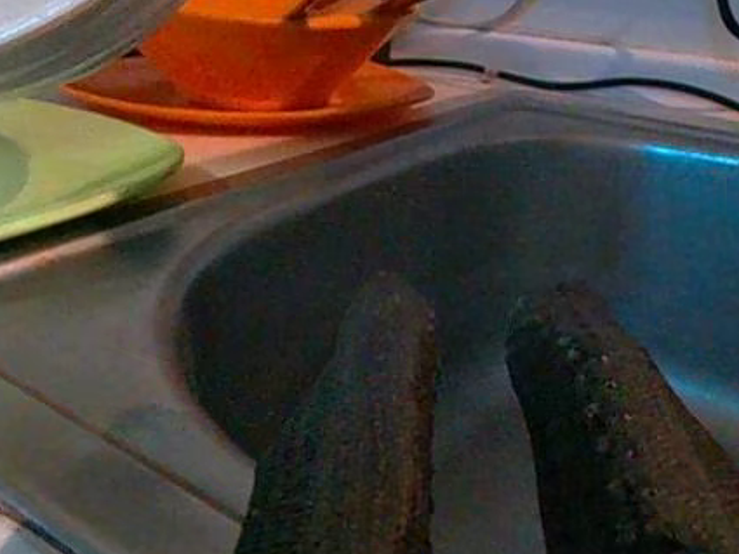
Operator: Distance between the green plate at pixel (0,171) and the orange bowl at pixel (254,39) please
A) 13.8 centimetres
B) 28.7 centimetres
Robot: A)
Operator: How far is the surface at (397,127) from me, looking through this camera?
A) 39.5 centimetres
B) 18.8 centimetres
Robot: A)
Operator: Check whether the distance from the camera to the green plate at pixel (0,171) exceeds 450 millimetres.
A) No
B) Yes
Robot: A)
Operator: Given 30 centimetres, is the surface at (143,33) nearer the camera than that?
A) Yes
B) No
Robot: A)
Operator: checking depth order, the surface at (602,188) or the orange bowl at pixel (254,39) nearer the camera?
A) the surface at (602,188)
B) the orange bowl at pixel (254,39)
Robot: B)
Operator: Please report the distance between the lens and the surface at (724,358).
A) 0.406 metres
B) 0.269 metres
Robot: A)
